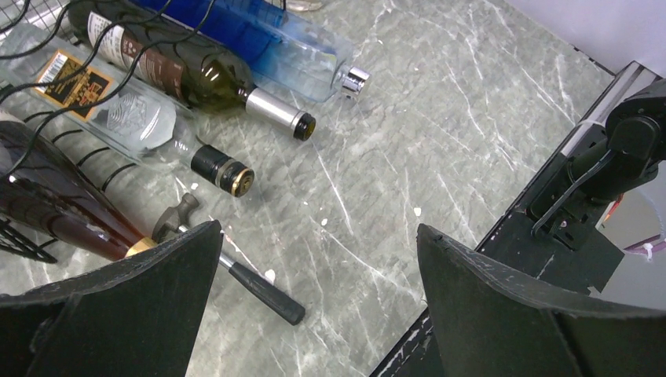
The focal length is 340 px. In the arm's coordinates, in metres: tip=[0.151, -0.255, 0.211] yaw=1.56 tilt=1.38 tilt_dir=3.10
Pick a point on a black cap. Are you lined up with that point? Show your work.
Black cap: at (225, 172)
Going straight down, the gripper lands at: (292, 304)
Gap right in the picture ~ -0.067 m
Gap up in the picture ~ 0.094 m
Picture right, in the arm's axes = (cos(yaw), sin(yaw)) = (cos(1.56), sin(1.56)) = (0.011, 1.000)
Picture up, in the arm's axes = (-sin(yaw), cos(yaw)) = (-1.000, 0.011)
Move = gap right * picture right + gap up * picture up = -0.067 * (0.011, 1.000) + 0.094 * (-1.000, 0.011) = (-0.095, -0.066) m
Goal = tip + move = (0.151, -0.255) + (-0.095, -0.066) = (0.056, -0.321) m
Distance to move = sqrt((-0.095)**2 + (-0.066)**2) = 0.116 m
Lined up (within 0.02 m)? 0.116 >= 0.02, so no
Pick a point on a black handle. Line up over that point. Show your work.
Black handle: at (285, 306)
Going straight down, the gripper lands at: (292, 304)
Gap right in the picture ~ -0.006 m
Gap up in the picture ~ -0.003 m
Picture right, in the arm's axes = (cos(yaw), sin(yaw)) = (cos(1.56), sin(1.56)) = (0.011, 1.000)
Picture up, in the arm's axes = (-sin(yaw), cos(yaw)) = (-1.000, 0.011)
Move = gap right * picture right + gap up * picture up = -0.006 * (0.011, 1.000) + (-0.003) * (-1.000, 0.011) = (0.003, -0.006) m
Goal = tip + move = (0.151, -0.255) + (0.003, -0.006) = (0.154, -0.261) m
Distance to move = sqrt(0.003**2 + (-0.006)**2) = 0.007 m
Lined up to begin with (within 0.02 m)? 0.007 < 0.02, so yes
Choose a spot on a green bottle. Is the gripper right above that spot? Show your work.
Green bottle: at (192, 68)
Going straight down, the gripper lands at: (292, 304)
Gap right in the picture ~ -0.116 m
Gap up in the picture ~ 0.206 m
Picture right, in the arm's axes = (cos(yaw), sin(yaw)) = (cos(1.56), sin(1.56)) = (0.011, 1.000)
Picture up, in the arm's axes = (-sin(yaw), cos(yaw)) = (-1.000, 0.011)
Move = gap right * picture right + gap up * picture up = -0.116 * (0.011, 1.000) + 0.206 * (-1.000, 0.011) = (-0.207, -0.114) m
Goal = tip + move = (0.151, -0.255) + (-0.207, -0.114) = (-0.056, -0.369) m
Distance to move = sqrt((-0.207)**2 + (-0.114)**2) = 0.236 m
Lined up (within 0.02 m)? 0.236 >= 0.02, so no
